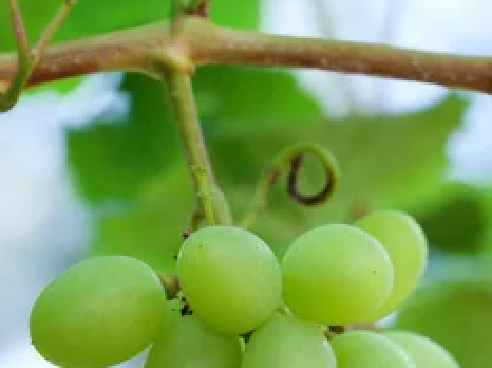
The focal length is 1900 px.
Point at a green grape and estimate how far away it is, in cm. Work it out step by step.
Position in the image: (98, 314)
Edges: (32, 339), (163, 286)
Size in pixels = sqrt((163 - 32)**2 + (339 - 286)**2) = 141 px
Physical size ~ 2.3 cm
Depth = focal length * physical size / size in pixels = 1900 * 2.3 / 141 = 31.0 cm
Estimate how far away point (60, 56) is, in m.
0.34
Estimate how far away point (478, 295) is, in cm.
55.7
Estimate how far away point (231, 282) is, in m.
0.31
